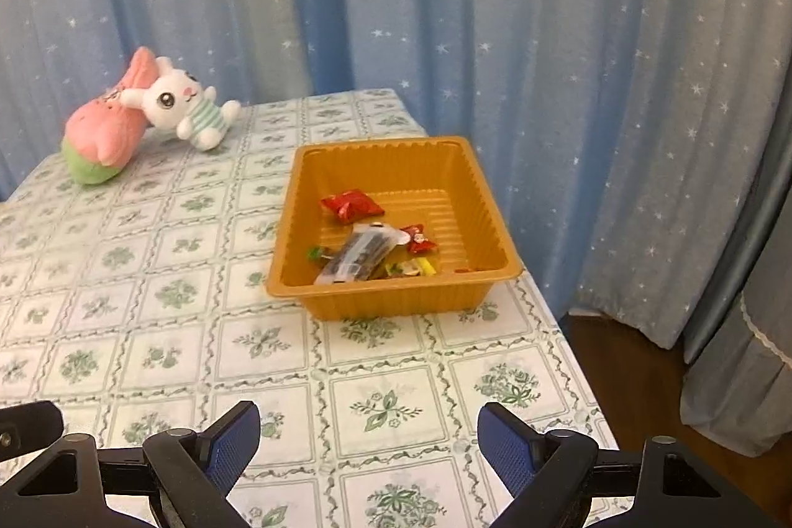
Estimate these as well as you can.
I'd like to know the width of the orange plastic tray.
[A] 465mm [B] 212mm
B
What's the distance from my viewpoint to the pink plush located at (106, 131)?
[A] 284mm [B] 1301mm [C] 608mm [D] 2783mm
C
